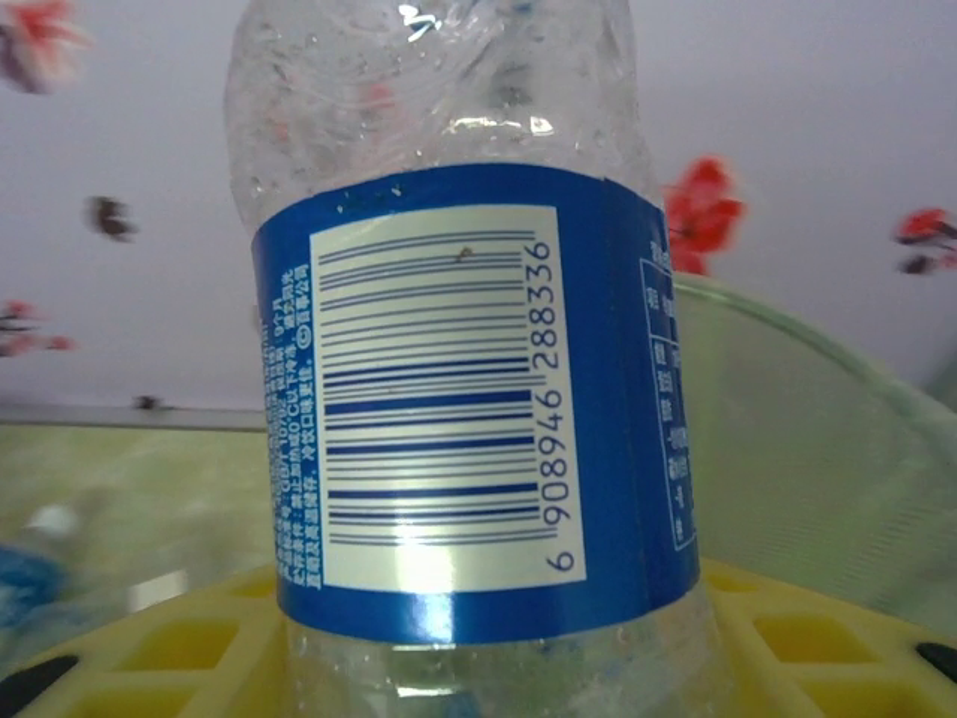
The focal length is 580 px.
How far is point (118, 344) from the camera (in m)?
0.564
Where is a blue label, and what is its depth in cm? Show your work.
Position in the image: (480, 470)
Edges: (457, 166), (493, 640)
Apparent size = √((493 - 457)² + (640 - 166)²) = 475 px
True size ≈ 4.8 cm
Distance from the camera = focal length × true size / apparent size = 580 × 4.8 / 475 = 5.9 cm
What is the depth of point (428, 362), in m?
0.060
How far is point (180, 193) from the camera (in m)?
0.445
